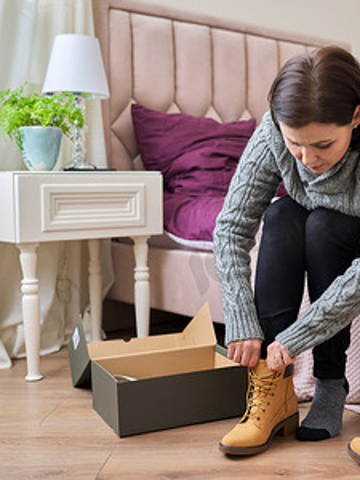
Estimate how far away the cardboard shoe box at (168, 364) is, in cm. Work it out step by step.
Opposite edges: (75, 387), (235, 364)
Real size ≈ 35.7 cm
Size in pixels = √((235 − 75)² + (387 − 364)²) = 162 px
Focal length ≈ 740 px
Depth = focal length × real size / size in pixels = 740 × 35.7 / 162 = 163.1 cm
